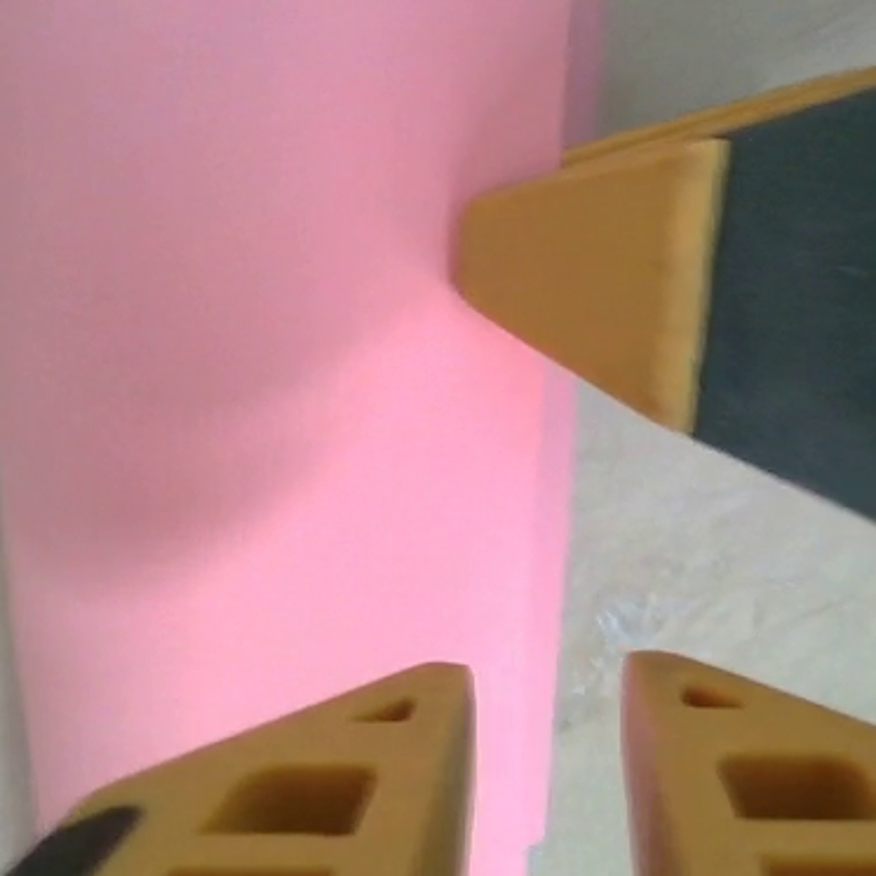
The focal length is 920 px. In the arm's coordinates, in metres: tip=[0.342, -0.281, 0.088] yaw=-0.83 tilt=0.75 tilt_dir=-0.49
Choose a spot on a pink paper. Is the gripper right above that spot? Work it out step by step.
Pink paper: pixel (205, 325)
Spot straight below the gripper: (284, 522)
Offset right in the picture ≈ -0.009 m
Offset up in the picture ≈ 0.031 m
Picture right, in the arm's axes = (cos(yaw), sin(yaw)) = (cos(-0.83), sin(-0.83)) = (0.675, -0.738)
Picture up, in the arm's axes = (-sin(yaw), cos(yaw)) = (0.738, 0.675)
Move = offset right × picture right + offset up × picture up = -0.009 × (0.675, -0.738) + 0.031 × (0.738, 0.675) = (0.017, 0.028) m
Goal = tip + move = (0.342, -0.281) + (0.017, 0.028) = (0.359, -0.253) m
Distance to move = √(0.017² + 0.028²) = 0.033 m
Lined up (within 0.02 m)? 0.033 ≥ 0.02, so no
